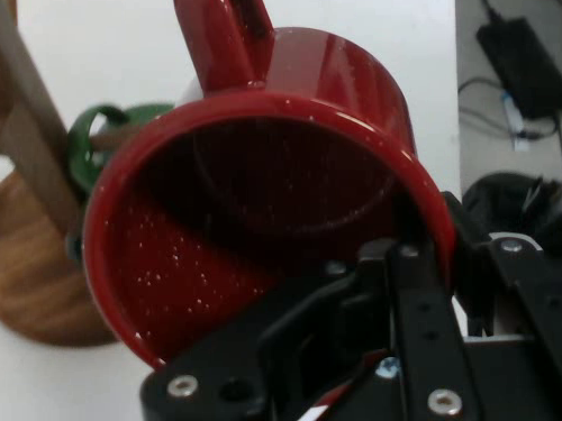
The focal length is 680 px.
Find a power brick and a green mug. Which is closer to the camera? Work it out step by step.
Power brick: pixel (527, 66), depth ≈ 115.8 cm
Green mug: pixel (80, 149), depth ≈ 32.0 cm
Comparison: 32.0 < 115.8
Closer: green mug
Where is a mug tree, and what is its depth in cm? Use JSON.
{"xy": [10, 97], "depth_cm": 26.7}
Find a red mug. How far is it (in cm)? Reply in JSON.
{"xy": [273, 208], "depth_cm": 23.3}
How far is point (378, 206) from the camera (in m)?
0.23
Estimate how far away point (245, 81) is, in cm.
16.2
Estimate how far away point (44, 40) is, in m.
0.51
